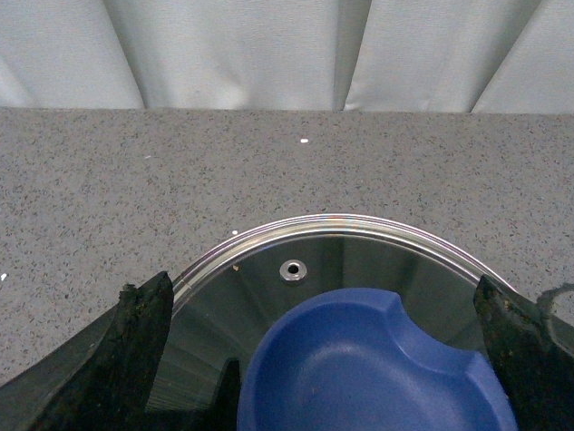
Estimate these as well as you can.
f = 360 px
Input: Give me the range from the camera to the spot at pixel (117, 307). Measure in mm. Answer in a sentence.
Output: The spot at pixel (117, 307) has a depth from the camera of 81 millimetres.
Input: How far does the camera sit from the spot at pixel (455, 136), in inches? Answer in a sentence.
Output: The spot at pixel (455, 136) sits 13.0 inches from the camera.
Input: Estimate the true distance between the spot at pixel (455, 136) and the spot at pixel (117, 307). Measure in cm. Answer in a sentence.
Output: A string stretched from the spot at pixel (455, 136) to the spot at pixel (117, 307) would measure 32.8 centimetres.
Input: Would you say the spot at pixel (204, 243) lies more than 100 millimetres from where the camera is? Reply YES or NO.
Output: YES
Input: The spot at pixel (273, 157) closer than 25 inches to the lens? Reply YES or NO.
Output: YES
